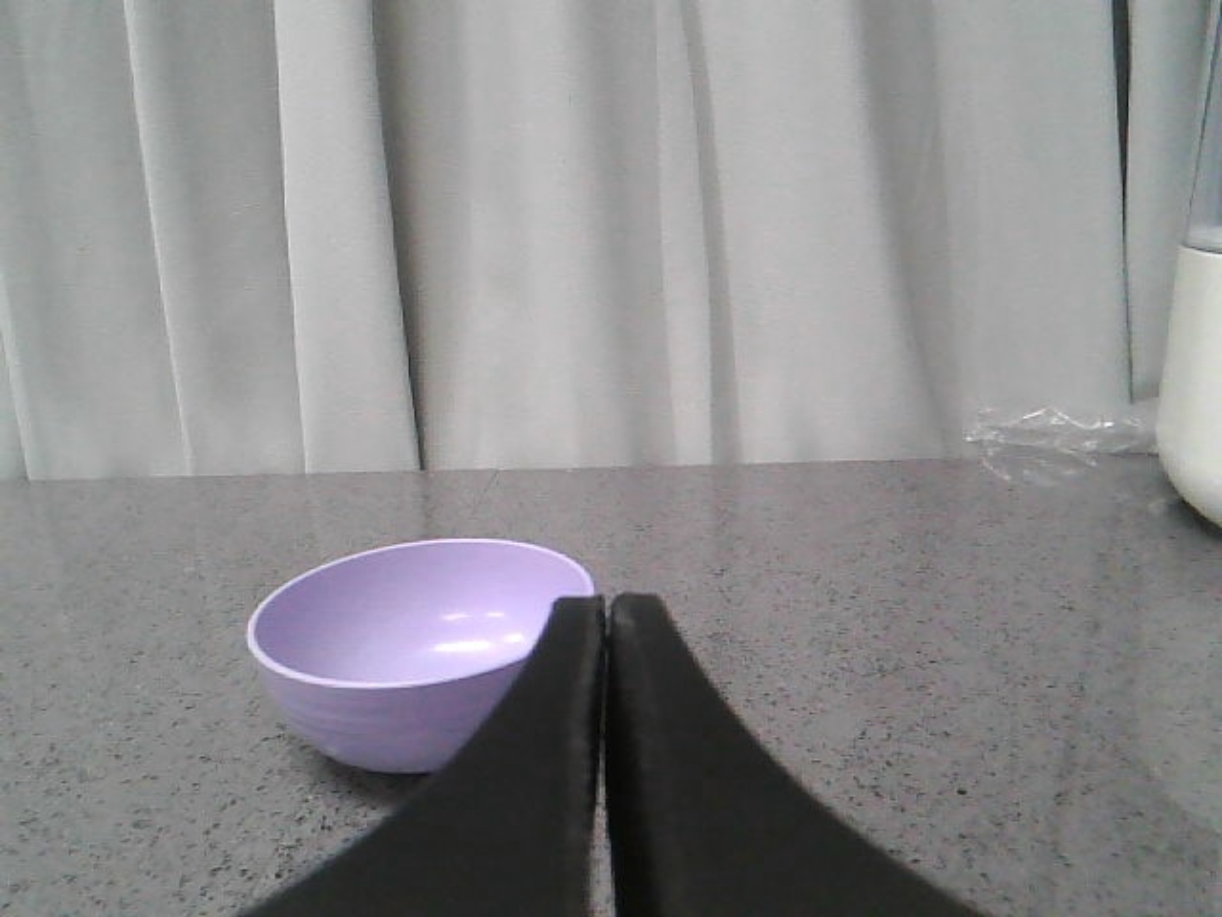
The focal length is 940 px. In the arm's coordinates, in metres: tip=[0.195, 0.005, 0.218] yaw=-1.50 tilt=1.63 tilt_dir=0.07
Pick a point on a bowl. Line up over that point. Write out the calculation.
Bowl: pixel (388, 650)
Where the gripper would land: below the image
Offset right in the image ≈ -0.095 m
Offset up in the image ≈ 0.264 m
Image right, in the arm's axes = (cos(yaw), sin(yaw)) = (cos(-1.50), sin(-1.50)) = (0.071, -0.997)
Image up, in the arm's axes = (-sin(yaw), cos(yaw)) = (0.997, 0.071)
Move = offset right * image right + offset up * image up = -0.095 * (0.071, -0.997) + 0.264 * (0.997, 0.071) = (0.256, 0.113) m
Target = tip + move = (0.195, 0.005) + (0.256, 0.113) = (0.451, 0.118) m
Distance to move = sqrt(0.256^2 + 0.113^2) = 0.280 m
Lined up before moving (within 0.02 m)? 0.280 >= 0.02, so no
